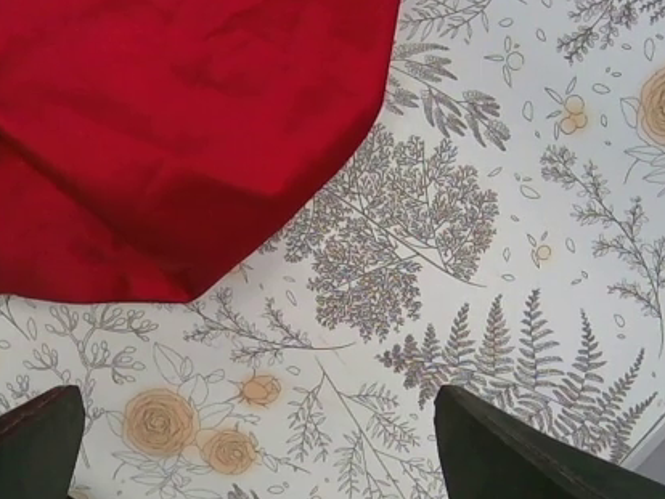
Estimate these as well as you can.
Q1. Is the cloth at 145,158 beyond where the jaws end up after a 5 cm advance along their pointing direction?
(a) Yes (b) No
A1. (a)

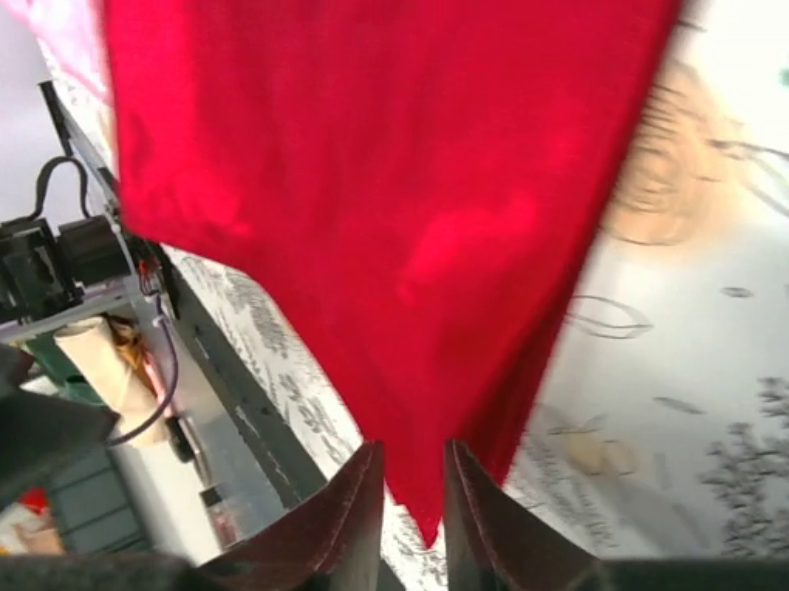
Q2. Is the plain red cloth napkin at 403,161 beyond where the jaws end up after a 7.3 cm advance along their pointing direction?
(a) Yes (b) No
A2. (b)

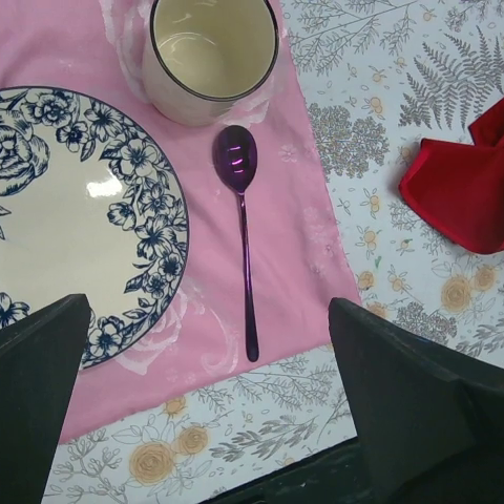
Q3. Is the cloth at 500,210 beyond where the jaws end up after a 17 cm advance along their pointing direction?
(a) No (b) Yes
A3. (b)

